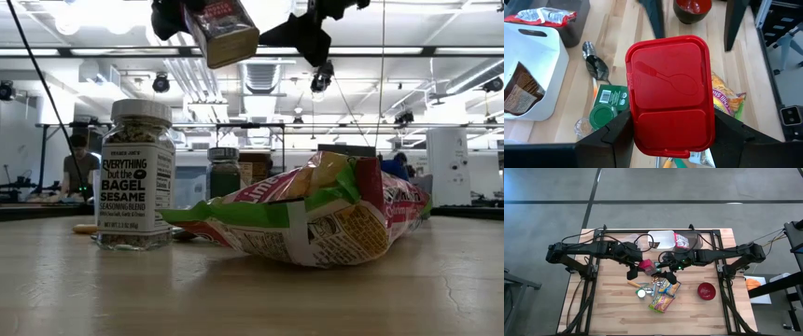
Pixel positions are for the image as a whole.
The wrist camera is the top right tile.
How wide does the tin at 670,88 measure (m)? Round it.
0.05

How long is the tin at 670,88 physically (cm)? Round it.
7

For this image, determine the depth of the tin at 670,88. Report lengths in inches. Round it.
3

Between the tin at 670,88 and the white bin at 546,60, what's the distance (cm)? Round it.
41

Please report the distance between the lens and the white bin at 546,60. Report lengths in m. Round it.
0.38

